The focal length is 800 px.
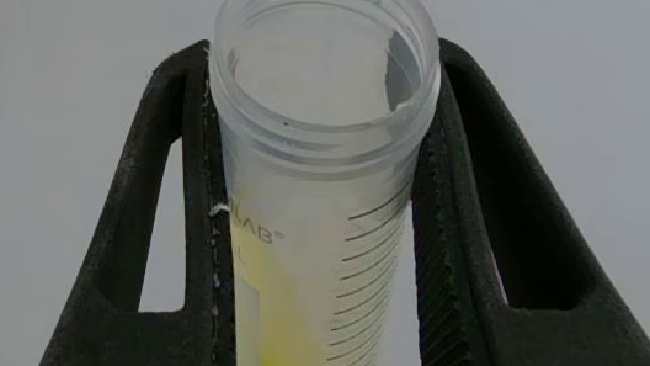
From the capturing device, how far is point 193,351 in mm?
80

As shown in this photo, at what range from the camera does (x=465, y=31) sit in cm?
39.7

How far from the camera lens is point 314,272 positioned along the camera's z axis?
0.12 m

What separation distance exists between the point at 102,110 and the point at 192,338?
0.34 m

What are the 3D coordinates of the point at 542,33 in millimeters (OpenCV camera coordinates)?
(104, -72, 393)

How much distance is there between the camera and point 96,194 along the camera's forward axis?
0.40 m

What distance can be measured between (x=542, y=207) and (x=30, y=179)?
0.35 meters

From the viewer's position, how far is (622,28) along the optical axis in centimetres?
39.0

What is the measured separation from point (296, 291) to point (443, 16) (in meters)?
0.29

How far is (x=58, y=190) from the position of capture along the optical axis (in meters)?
0.40

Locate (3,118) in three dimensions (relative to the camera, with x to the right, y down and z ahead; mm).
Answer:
(-171, -33, 409)

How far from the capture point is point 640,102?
38.1 cm

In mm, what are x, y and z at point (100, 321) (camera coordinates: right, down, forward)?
(-23, 14, 82)

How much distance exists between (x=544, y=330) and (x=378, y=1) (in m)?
0.06

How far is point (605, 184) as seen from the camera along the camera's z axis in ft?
1.23

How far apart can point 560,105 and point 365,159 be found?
0.30 metres

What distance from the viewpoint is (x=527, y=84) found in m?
0.39
